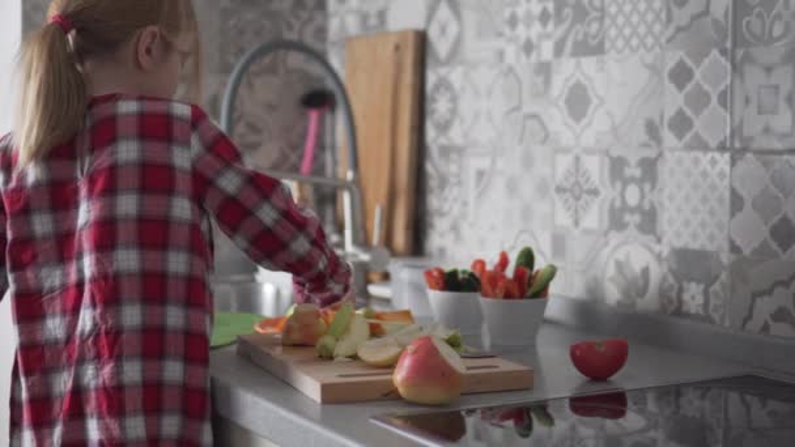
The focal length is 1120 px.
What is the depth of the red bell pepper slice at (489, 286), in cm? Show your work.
Opposite edges: (488, 271), (488, 297)
True size ~ 3.9 cm
Apparent size = 297 - 271 = 26 px
Distance = focal length * true size / apparent size = 1120 * 3.9 / 26 = 168.0 cm
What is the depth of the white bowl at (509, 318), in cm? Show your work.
Opposite edges: (479, 302), (547, 302)
True size ~ 9.6 cm
Apparent size = 547 - 479 = 68 px
Distance = focal length * true size / apparent size = 1120 * 9.6 / 68 = 158.1 cm
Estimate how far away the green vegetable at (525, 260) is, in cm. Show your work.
Opposite edges: (529, 246), (529, 271)
True size ~ 3.6 cm
Apparent size = 271 - 246 = 25 px
Distance = focal length * true size / apparent size = 1120 * 3.6 / 25 = 161.3 cm
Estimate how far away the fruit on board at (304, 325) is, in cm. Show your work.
Opposite edges: (283, 325), (327, 325)
True size ~ 5.7 cm
Apparent size = 327 - 283 = 44 px
Distance = focal length * true size / apparent size = 1120 * 5.7 / 44 = 145.1 cm
